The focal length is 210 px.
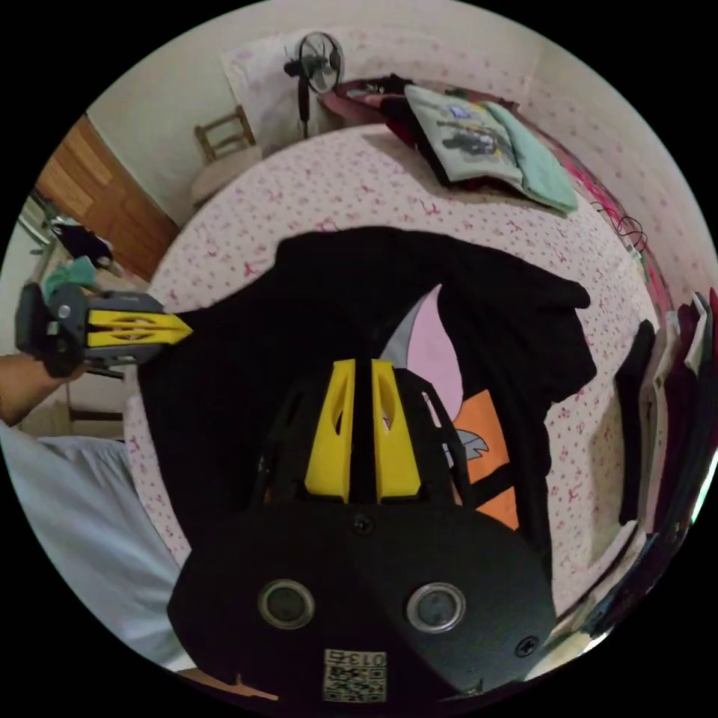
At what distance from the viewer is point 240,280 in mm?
213

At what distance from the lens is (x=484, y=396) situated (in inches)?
6.78

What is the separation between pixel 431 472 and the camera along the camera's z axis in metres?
0.062

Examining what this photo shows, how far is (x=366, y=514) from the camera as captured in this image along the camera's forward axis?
47 millimetres

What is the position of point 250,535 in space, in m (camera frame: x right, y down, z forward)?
(-0.029, 0.045, 0.039)

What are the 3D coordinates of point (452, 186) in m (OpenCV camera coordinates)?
(0.142, -0.272, 0.235)

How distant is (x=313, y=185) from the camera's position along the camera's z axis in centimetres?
24.5

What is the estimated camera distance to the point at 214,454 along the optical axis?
16.5 centimetres

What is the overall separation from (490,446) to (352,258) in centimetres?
22.5

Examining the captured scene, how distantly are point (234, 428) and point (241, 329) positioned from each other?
0.318ft

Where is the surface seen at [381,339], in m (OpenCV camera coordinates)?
(0.019, -0.022, 0.183)

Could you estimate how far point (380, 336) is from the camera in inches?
7.22

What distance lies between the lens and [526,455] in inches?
6.15

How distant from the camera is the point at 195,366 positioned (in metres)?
0.181

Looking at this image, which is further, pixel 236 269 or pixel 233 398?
pixel 236 269

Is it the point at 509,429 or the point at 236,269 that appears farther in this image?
the point at 236,269

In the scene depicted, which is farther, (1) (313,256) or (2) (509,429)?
(1) (313,256)

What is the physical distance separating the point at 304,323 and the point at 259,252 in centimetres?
12.9

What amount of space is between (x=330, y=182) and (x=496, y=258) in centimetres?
25.7

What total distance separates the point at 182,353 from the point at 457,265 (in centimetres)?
31.4

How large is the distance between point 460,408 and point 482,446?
4.3 cm
